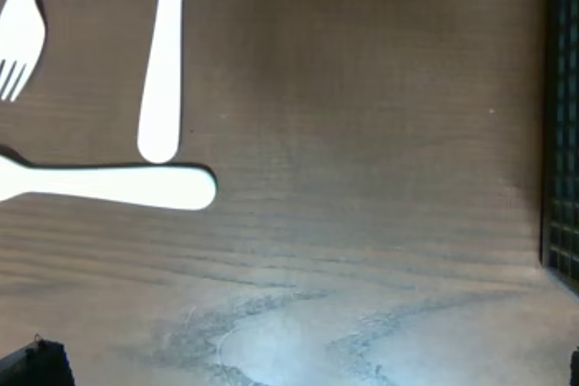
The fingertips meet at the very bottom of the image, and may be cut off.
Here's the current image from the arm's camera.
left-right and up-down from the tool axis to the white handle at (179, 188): left: 7.2 cm, down: 6.1 cm
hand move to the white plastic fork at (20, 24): left: 16.0 cm, up: 2.1 cm, forward: 23.0 cm
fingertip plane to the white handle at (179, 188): 19.2 cm
